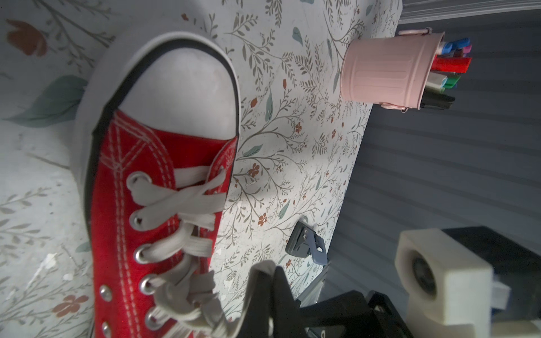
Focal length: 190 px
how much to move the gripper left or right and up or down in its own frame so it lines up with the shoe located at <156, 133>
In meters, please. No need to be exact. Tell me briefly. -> Move 0.05 m left and 0.06 m up.
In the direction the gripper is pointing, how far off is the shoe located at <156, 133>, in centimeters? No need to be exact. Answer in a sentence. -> Ignoring sideways offset, the shoe located at <156, 133> is ahead of the fingertips along the approach axis by 2 cm.
